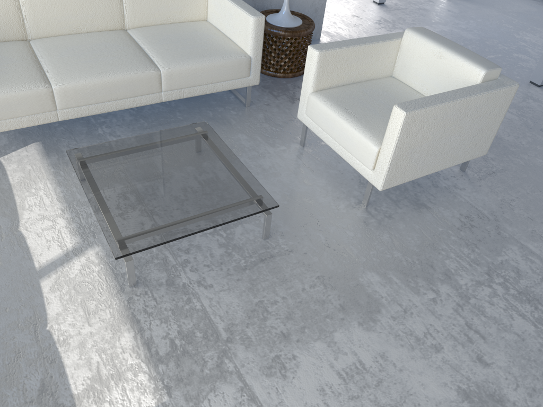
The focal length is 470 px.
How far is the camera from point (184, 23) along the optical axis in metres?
3.11

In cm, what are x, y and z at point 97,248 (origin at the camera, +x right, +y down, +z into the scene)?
(-75, 20, 204)

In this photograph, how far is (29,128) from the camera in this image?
2678 millimetres

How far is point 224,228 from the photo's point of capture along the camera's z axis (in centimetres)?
222

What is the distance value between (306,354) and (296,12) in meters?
2.69

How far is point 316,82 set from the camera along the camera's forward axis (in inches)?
100

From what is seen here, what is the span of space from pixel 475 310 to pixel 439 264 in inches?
10.6

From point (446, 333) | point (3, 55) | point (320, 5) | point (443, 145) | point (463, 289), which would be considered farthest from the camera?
point (320, 5)

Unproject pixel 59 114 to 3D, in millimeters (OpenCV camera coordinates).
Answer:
(-1109, -468, 2462)

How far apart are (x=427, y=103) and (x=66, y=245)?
170 centimetres

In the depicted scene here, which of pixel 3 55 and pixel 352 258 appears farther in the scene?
pixel 3 55

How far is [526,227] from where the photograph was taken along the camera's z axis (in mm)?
2439

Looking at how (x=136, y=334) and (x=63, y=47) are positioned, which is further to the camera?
(x=63, y=47)

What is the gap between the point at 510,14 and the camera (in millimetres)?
5247

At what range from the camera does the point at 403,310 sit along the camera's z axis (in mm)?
1950

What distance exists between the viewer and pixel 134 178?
7.00 feet

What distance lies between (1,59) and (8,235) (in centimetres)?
102

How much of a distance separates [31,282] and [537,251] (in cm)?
231

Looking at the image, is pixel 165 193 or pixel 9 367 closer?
pixel 9 367

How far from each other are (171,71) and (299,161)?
882mm

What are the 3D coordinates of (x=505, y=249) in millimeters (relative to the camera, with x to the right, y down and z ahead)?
(1140, 226, 2295)

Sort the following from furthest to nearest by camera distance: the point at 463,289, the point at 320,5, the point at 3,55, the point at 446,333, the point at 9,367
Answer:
the point at 320,5 > the point at 3,55 > the point at 463,289 > the point at 446,333 > the point at 9,367

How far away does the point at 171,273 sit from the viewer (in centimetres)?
198
